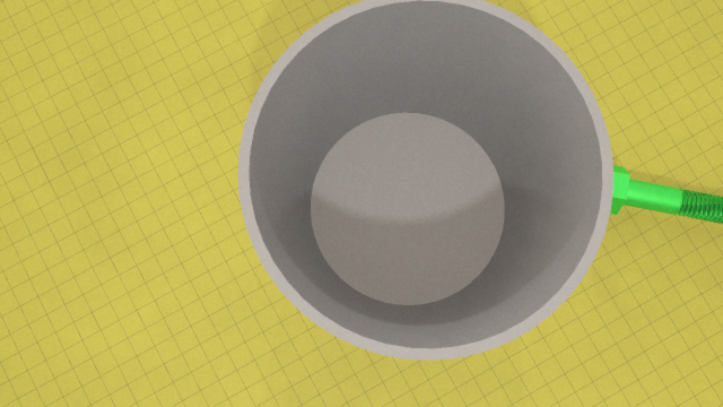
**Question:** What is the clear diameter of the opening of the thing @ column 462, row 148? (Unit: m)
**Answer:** 0.150 metres

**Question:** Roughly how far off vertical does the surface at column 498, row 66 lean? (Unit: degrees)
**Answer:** 8 deg

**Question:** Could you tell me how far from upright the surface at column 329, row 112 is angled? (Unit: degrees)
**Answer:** 9 deg

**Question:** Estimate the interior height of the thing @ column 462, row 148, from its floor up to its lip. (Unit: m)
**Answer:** 0.119 metres

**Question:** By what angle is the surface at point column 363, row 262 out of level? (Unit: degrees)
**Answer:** 0 deg

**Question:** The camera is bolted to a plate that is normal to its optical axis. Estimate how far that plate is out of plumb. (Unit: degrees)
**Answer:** 82 deg

